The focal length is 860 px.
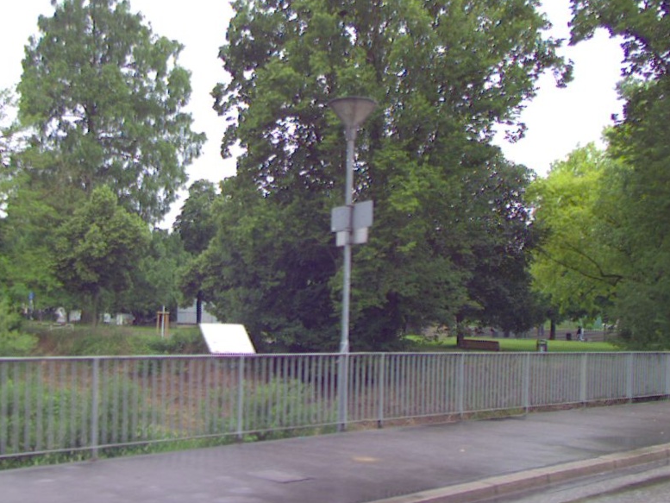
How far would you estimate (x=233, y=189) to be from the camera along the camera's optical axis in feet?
128

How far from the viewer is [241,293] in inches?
1538

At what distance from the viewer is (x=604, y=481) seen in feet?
29.5

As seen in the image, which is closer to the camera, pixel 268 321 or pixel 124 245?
pixel 268 321

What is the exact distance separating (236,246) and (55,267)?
562 inches

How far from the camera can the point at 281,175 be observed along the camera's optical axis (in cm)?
3697

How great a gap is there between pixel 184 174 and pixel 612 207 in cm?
3149

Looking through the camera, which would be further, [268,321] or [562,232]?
[562,232]

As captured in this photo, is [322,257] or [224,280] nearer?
[322,257]

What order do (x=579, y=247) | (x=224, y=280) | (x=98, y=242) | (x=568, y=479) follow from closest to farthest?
(x=568, y=479) → (x=224, y=280) → (x=98, y=242) → (x=579, y=247)

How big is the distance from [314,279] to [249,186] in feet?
28.9

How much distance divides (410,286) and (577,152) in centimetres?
2763

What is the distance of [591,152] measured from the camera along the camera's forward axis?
57459 millimetres

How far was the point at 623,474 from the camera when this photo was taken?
32.2 ft

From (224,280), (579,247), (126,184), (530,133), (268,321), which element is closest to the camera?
(530,133)

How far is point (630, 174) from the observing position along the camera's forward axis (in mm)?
43732

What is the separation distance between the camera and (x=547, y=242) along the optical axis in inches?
2174

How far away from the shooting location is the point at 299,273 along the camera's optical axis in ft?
135

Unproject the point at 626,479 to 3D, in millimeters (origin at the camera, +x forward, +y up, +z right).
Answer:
(9155, -2231, 2880)

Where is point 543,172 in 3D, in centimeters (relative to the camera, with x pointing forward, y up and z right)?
(5234, 421, 1154)

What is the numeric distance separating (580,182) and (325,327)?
19.1m

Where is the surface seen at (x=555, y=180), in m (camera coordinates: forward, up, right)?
(51.74, 3.72, 12.07)

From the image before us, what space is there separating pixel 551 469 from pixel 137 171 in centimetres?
6005
